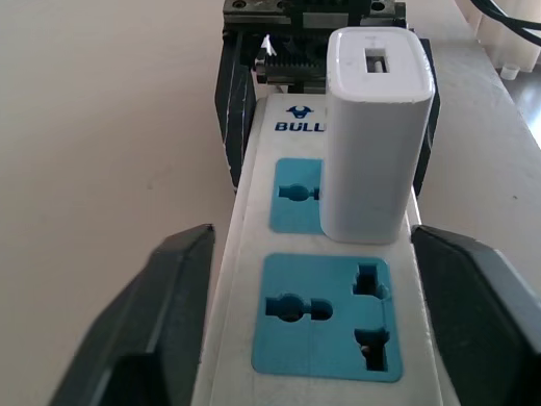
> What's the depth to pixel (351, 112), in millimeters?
From the viewpoint of this photo, pixel (351, 112) is 84 mm away.
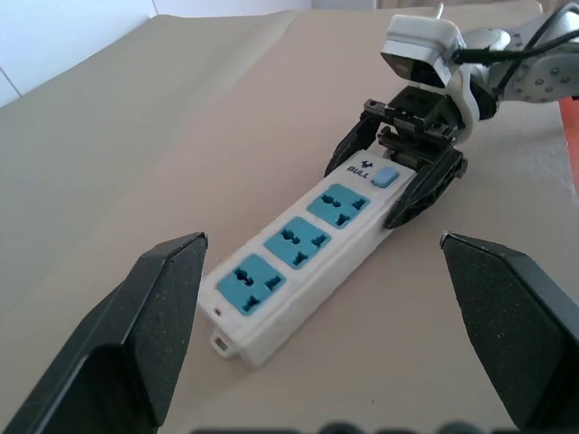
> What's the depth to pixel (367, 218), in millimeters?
From the viewpoint of this photo, pixel (367, 218) is 247 mm away.
